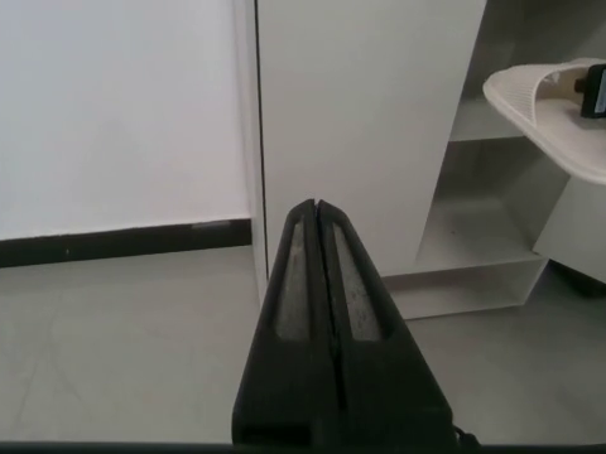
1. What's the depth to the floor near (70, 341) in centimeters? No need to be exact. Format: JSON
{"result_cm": 76}
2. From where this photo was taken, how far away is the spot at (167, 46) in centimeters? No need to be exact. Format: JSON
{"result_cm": 69}
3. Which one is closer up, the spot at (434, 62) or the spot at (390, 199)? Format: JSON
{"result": "spot at (434, 62)"}
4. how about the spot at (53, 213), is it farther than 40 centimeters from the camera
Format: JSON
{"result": true}
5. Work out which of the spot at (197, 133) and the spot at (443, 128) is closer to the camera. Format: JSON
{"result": "spot at (443, 128)"}
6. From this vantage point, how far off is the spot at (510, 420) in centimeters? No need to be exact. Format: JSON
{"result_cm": 71}
